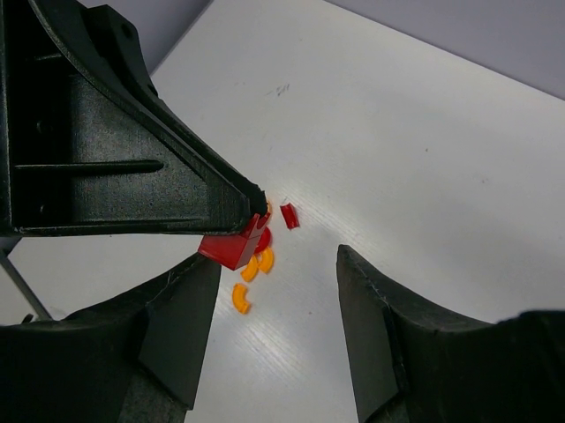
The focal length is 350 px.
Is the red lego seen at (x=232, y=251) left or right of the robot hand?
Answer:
left
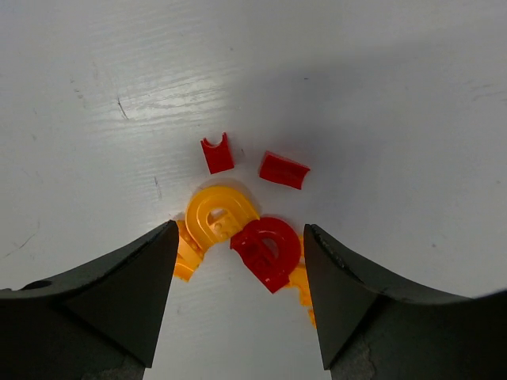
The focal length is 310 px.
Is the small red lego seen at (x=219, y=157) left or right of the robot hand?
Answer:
left
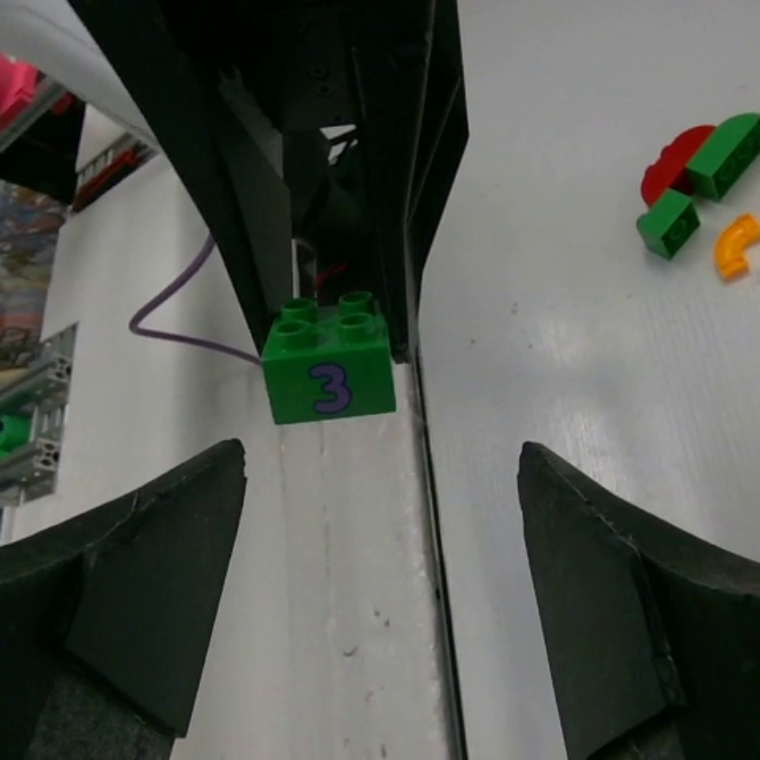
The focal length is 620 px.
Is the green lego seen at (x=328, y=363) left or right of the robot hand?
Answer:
left
